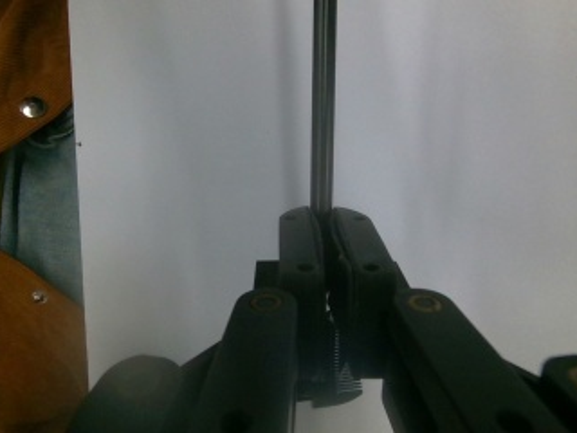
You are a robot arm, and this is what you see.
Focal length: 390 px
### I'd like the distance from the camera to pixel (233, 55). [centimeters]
About 17.6 cm from the camera.

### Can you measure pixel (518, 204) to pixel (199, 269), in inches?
Approximately 5.5 in.

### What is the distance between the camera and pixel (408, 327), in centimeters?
Roughly 6.1 cm from the viewpoint.

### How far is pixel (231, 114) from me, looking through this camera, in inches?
Around 6.9 in.

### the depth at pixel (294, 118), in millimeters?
Depth: 172 mm.

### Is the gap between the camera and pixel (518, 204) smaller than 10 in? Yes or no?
Yes

